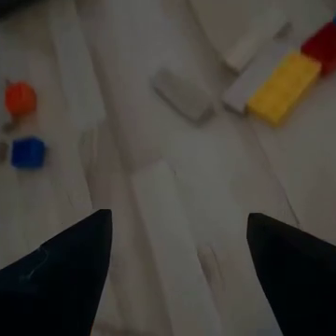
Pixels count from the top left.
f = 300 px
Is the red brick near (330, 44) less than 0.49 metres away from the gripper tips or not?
Yes
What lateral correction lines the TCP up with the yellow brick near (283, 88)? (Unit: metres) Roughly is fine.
0.10 metres right
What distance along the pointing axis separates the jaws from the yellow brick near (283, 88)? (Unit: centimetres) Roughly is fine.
18 centimetres
